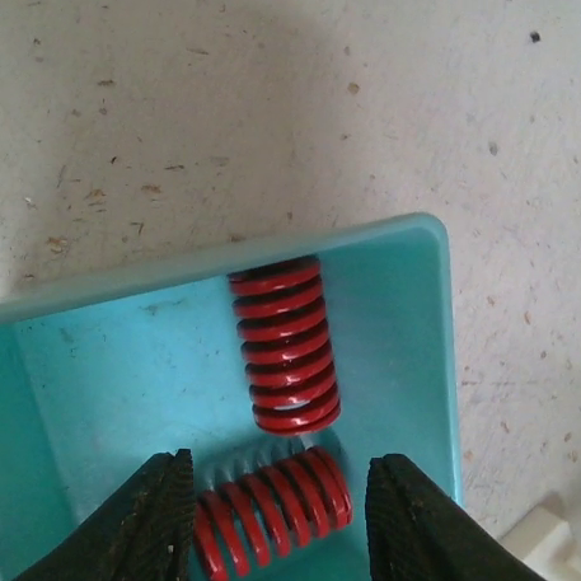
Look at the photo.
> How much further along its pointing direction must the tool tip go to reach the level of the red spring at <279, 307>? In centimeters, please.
6.0
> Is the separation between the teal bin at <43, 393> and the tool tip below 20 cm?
yes
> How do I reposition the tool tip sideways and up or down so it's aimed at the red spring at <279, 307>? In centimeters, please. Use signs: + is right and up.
(-0.2, +0.9)
